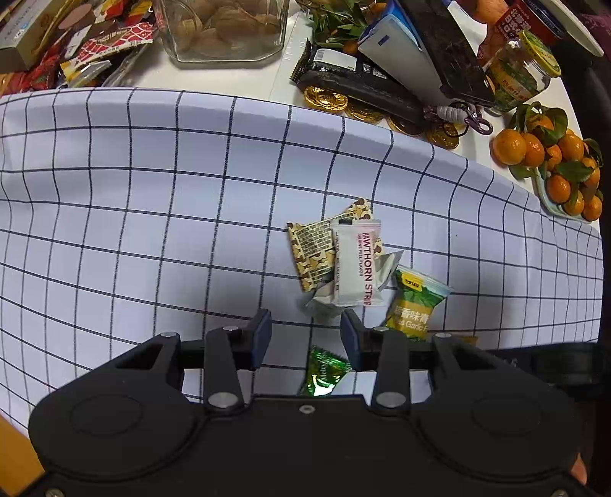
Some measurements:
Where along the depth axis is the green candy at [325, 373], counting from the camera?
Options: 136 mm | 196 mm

196 mm

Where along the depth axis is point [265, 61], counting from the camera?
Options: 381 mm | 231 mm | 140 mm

231 mm

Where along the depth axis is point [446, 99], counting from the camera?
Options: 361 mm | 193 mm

193 mm

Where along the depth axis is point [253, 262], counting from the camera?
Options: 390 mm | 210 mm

210 mm

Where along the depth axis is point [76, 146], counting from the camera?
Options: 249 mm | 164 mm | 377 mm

164 mm

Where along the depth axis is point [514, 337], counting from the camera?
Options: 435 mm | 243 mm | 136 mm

243 mm

